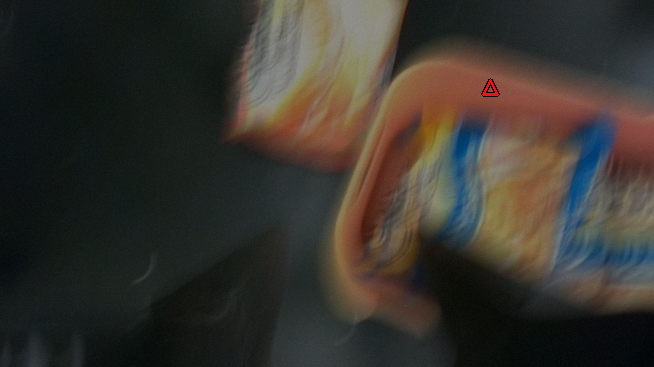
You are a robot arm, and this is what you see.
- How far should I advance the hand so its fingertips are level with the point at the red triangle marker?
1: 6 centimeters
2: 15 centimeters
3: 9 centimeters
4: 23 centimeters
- 3: 9 centimeters
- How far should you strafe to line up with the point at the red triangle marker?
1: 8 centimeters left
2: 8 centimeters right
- 2: 8 centimeters right
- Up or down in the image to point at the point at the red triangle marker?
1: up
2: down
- 1: up
